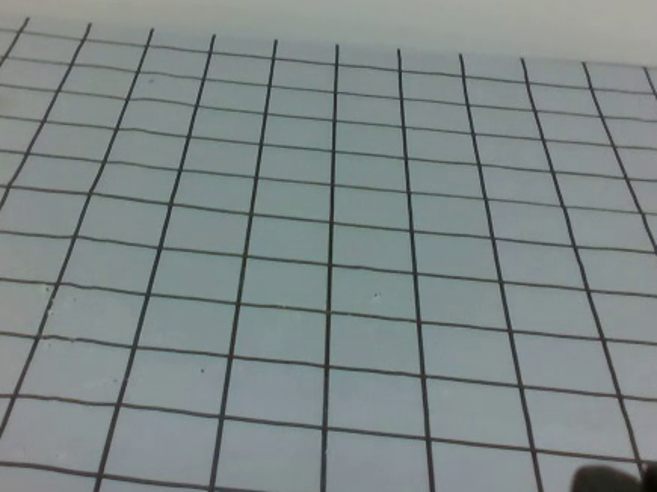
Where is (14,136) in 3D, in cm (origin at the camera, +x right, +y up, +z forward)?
(-20.4, 7.1, 59.1)

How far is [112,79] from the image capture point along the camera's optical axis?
0.662m

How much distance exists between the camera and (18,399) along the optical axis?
425 mm

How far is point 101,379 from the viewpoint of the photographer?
17.36 inches

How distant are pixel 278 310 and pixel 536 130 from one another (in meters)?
0.283

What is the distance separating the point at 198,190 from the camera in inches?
22.55

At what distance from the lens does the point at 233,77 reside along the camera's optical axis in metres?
0.686

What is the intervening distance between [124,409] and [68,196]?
0.173m

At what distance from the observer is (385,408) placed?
1.488 feet

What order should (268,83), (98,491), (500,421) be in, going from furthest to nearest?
1. (268,83)
2. (500,421)
3. (98,491)

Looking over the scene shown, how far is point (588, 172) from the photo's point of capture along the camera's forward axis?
649mm

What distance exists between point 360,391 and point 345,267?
3.80 inches

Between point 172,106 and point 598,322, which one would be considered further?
point 172,106

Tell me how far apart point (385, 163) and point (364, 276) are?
0.397ft

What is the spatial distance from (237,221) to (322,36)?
0.843 ft

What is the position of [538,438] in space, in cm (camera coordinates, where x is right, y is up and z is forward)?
(10.2, -9.4, 45.3)

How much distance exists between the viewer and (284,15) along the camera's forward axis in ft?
2.433

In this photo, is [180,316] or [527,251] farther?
[527,251]

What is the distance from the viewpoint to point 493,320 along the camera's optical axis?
51.6 cm

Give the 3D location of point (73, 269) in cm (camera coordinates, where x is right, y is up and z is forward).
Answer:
(-14.1, -1.3, 50.0)

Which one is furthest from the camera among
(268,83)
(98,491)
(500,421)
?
(268,83)

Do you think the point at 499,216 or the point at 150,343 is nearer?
the point at 150,343

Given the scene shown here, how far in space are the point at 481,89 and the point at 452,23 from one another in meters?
0.067
